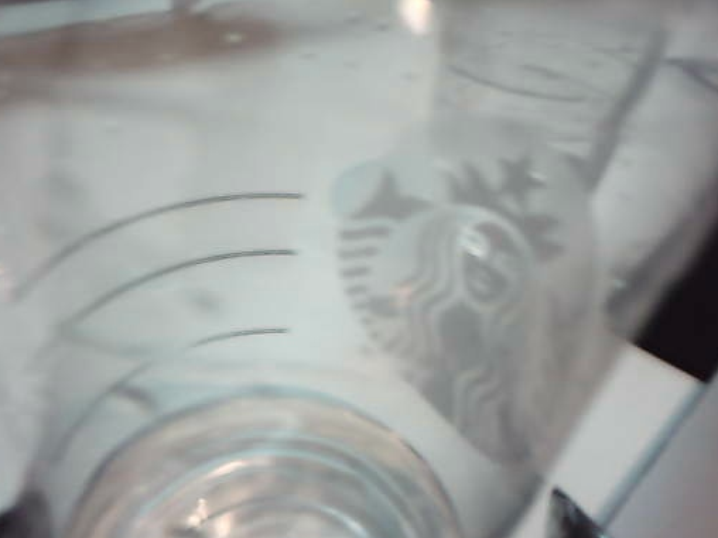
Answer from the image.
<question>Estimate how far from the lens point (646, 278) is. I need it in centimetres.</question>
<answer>Roughly 26.4 centimetres.</answer>
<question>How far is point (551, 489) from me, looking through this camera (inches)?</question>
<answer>Roughly 7.0 inches.</answer>
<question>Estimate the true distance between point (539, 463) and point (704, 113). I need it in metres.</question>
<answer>Roughly 0.372 metres.</answer>
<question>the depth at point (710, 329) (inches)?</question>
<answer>Roughly 9.1 inches.</answer>
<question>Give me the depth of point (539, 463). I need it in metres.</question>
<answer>Roughly 0.186 metres.</answer>
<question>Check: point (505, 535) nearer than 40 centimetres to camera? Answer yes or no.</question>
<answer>Yes.</answer>
